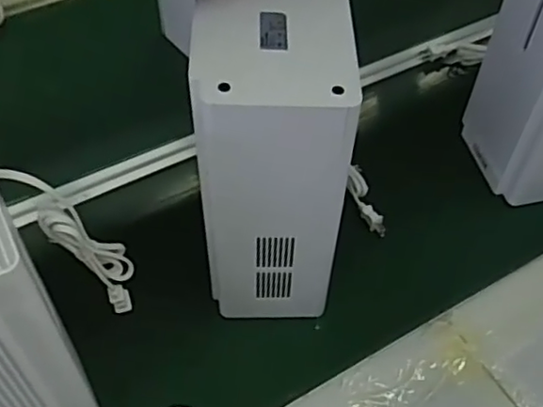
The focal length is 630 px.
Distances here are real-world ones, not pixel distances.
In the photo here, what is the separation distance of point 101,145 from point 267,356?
1.284 feet

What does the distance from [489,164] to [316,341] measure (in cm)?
37.1

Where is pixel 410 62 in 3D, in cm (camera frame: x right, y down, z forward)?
(24.2, -23.7, 111.3)

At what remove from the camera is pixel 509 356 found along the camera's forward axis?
29.55 inches

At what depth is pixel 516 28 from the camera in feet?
2.729

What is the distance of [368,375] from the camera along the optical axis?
0.722 meters

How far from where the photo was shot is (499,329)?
2.533 ft

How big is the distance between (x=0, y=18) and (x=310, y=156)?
30.28 inches

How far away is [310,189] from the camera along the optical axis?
607mm

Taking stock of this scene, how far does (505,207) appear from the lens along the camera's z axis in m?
0.917

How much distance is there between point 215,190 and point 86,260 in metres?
0.148

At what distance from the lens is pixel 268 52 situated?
57.1cm

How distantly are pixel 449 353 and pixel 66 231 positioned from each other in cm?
46.2

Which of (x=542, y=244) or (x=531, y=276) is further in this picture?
(x=542, y=244)

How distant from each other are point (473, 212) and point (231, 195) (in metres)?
0.471

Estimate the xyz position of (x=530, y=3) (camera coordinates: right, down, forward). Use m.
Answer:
(0.320, -0.242, 0.796)

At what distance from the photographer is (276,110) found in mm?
531

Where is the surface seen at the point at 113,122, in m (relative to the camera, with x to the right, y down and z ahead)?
(-0.233, -0.115, 0.985)

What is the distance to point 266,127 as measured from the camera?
54.4 cm
